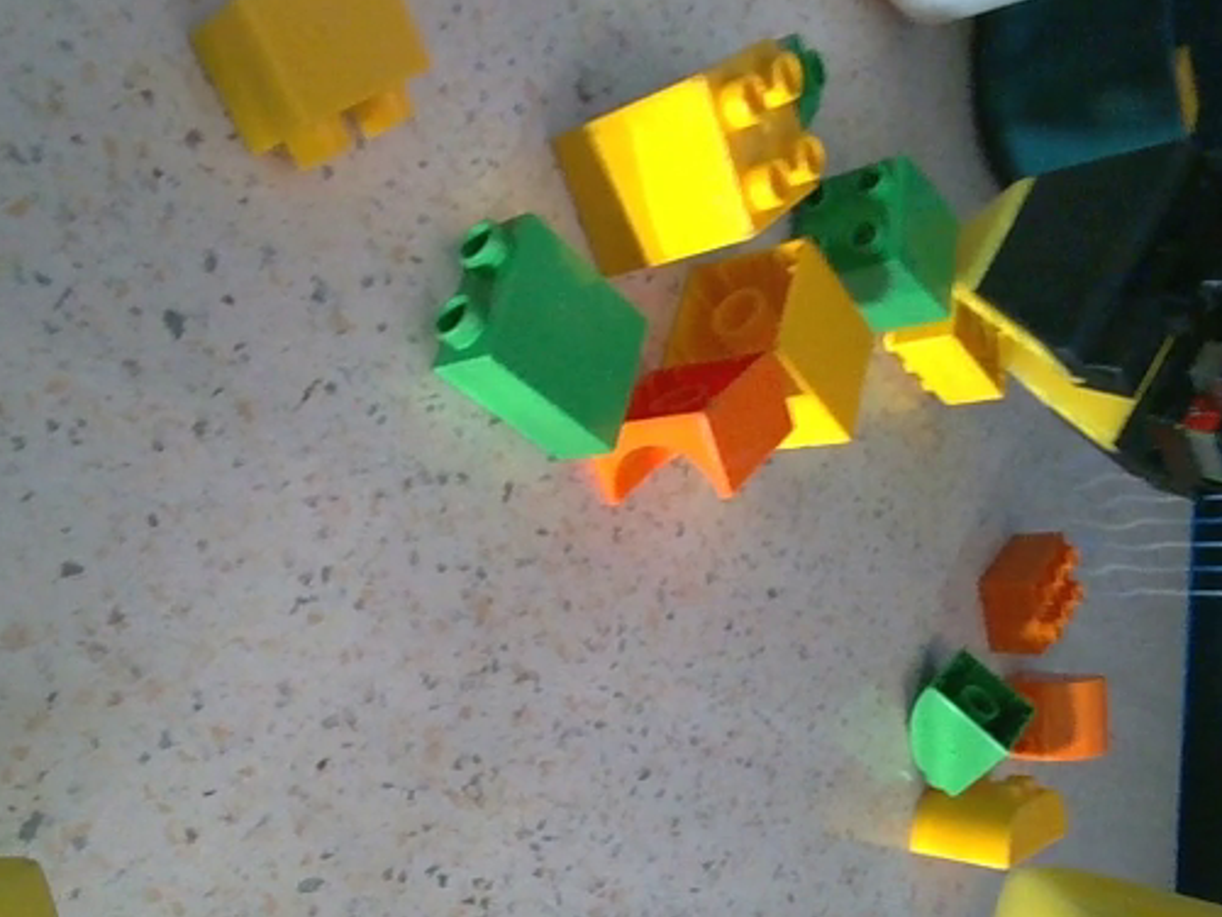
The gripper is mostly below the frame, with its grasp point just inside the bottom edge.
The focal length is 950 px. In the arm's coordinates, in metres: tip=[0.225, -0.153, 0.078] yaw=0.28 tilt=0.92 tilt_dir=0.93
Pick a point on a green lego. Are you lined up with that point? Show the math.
Green lego: at (537, 340)
Going straight down, the gripper lands at: (183, 800)
Error right in the picture ≈ 0.059 m
Error up in the picture ≈ 0.078 m
Picture right, in the arm's axes = (cos(yaw), sin(yaw)) = (cos(0.28), sin(0.28)) = (0.961, 0.276)
Picture up, in the arm's axes = (-sin(yaw), cos(yaw)) = (-0.276, 0.961)
Move = error right · picture right + error up · picture up = 0.059 · (0.961, 0.276) + 0.078 · (-0.276, 0.961) = (0.035, 0.091) m
Goal = tip + move = (0.225, -0.153) + (0.035, 0.091) = (0.260, -0.062) m
Distance to move = √(0.035² + 0.091²) = 0.097 m
Lined up (within 0.02 m)? 0.097 ≥ 0.02, so no
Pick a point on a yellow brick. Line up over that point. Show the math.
Yellow brick: at (298, 54)
Going straight down, the gripper lands at: (183, 800)
Error right in the picture ≈ 0.008 m
Error up in the picture ≈ 0.110 m
Picture right, in the arm's axes = (cos(yaw), sin(yaw)) = (cos(0.28), sin(0.28)) = (0.961, 0.276)
Picture up, in the arm's axes = (-sin(yaw), cos(yaw)) = (-0.276, 0.961)
Move = error right · picture right + error up · picture up = 0.008 · (0.961, 0.276) + 0.110 · (-0.276, 0.961) = (-0.023, 0.108) m
Goal = tip + move = (0.225, -0.153) + (-0.023, 0.108) = (0.202, -0.045) m
Distance to move = √((-0.023)² + 0.108²) = 0.110 m
Lined up before moving (within 0.02 m)? 0.110 ≥ 0.02, so no
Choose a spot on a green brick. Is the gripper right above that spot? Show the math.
Green brick: at (971, 718)
Going straight down, the gripper lands at: (183, 800)
Error right in the picture ≈ 0.266 m
Error up in the picture ≈ -0.010 m, ignoring height (the point only appears above the landing spot because of the viewpoint)
Picture right, in the arm's axes = (cos(yaw), sin(yaw)) = (cos(0.28), sin(0.28)) = (0.961, 0.276)
Picture up, in the arm's axes = (-sin(yaw), cos(yaw)) = (-0.276, 0.961)
Move = error right · picture right + error up · picture up = 0.266 · (0.961, 0.276) + (-0.010) · (-0.276, 0.961) = (0.258, 0.064) m
Goal = tip + move = (0.225, -0.153) + (0.258, 0.064) = (0.483, -0.089) m
Distance to move = √(0.258² + 0.064²) = 0.266 m
Lined up (within 0.02 m)? 0.266 ≥ 0.02, so no
